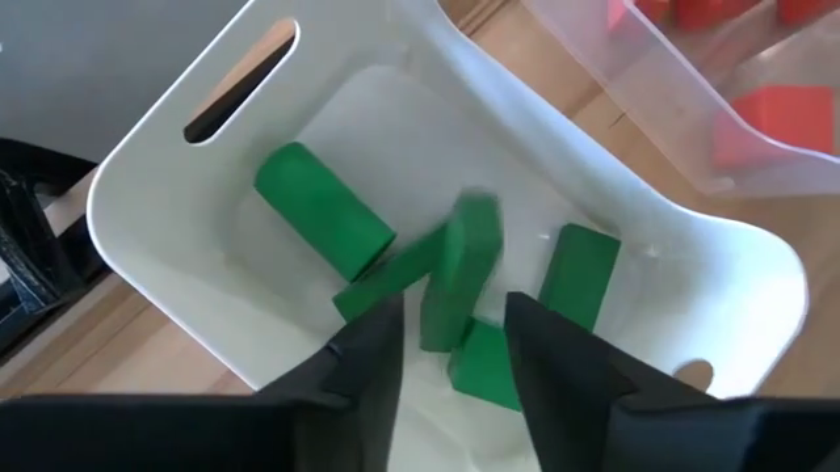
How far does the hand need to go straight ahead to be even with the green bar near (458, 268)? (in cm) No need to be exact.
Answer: 5 centimetres
